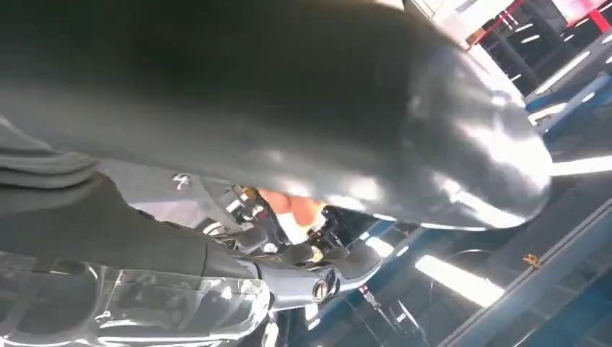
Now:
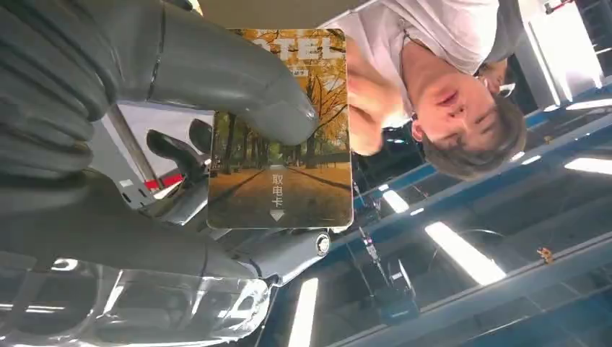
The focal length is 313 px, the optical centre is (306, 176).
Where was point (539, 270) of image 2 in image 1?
[532, 278]
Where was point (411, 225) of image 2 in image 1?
[401, 265]
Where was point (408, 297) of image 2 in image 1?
[419, 337]
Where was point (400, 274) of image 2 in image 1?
[404, 315]
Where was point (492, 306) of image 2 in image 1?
[501, 326]
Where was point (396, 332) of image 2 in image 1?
out of view
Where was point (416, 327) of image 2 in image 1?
out of view
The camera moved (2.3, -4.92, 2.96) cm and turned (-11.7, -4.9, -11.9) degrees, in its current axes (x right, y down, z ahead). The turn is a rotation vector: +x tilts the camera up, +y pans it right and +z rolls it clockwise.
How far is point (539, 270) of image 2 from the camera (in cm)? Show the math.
In image 1: (532, 278)
Lens distortion: small
Corrected for the turn = (532, 278) rotated by (11.7, 4.9, 11.9) degrees = (540, 262)
Disparity in y = 262 - 270 = -8 px, too small to triangulate
Estimated depth ~ 214.3 cm
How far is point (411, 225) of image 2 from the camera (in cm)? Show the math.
In image 1: (401, 265)
Lens distortion: small
Corrected for the turn = (401, 265) rotated by (11.7, 4.9, 11.9) degrees = (412, 221)
Disparity in y = 221 - 225 = -4 px, too small to triangulate
Estimated depth ~ 442.9 cm
